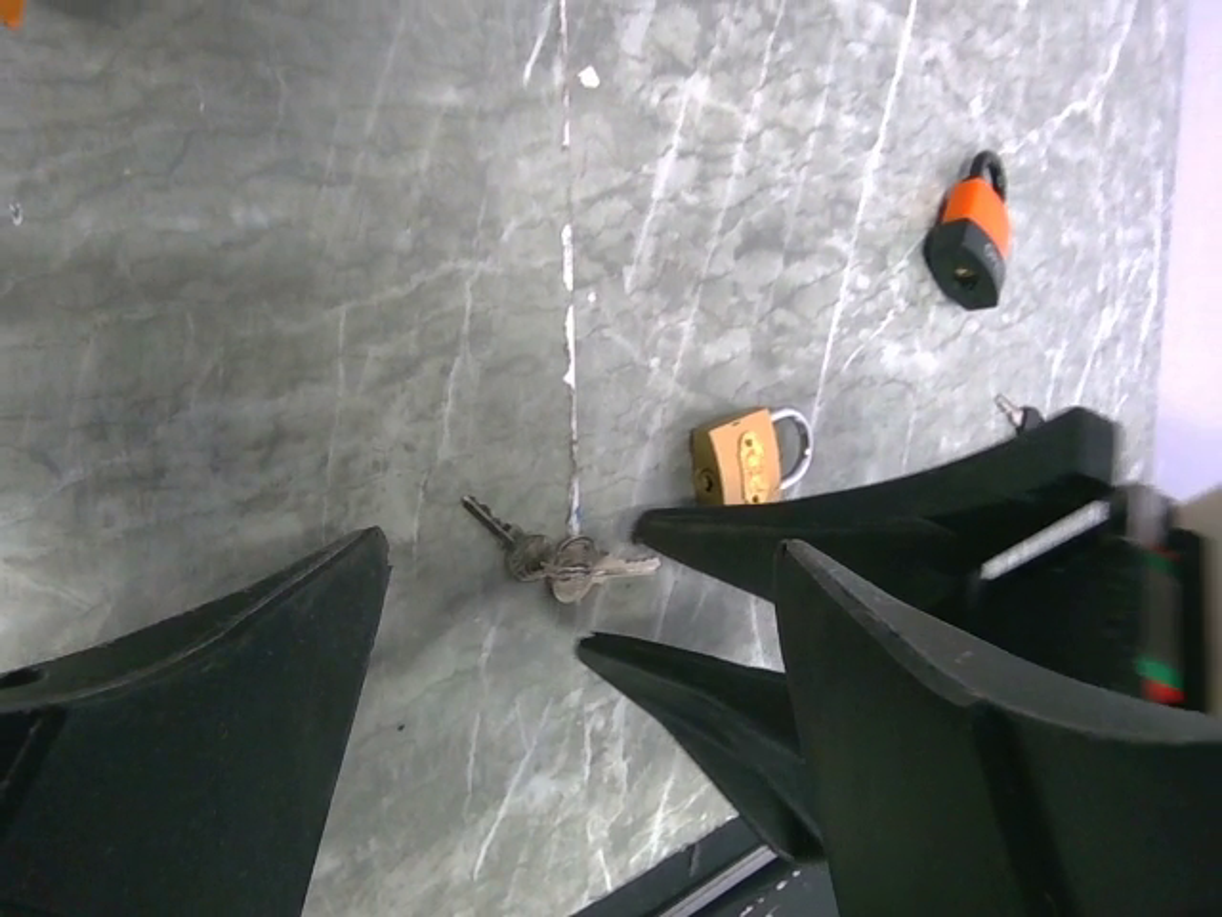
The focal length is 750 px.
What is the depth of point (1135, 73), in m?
0.500
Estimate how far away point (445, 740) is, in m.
0.201
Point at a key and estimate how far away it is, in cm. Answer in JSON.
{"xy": [527, 549], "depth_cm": 21.1}
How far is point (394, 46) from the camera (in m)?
0.174
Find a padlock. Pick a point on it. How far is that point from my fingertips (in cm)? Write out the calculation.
Where the fingertips would meet: at (578, 552), depth ≈ 14.9 cm
Padlock: at (969, 237), depth ≈ 32.3 cm
Ahead = object depth - fingertip depth = 32.3 - 14.9 = 17.4 cm
Right of the fingertips ≈ 16.3 cm
Down from the fingertips ≈ -11.6 cm
Distance = √(ahead² + right² + down²) = √(17.4² + 16.3² + (-11.6)²) = 26.5 cm
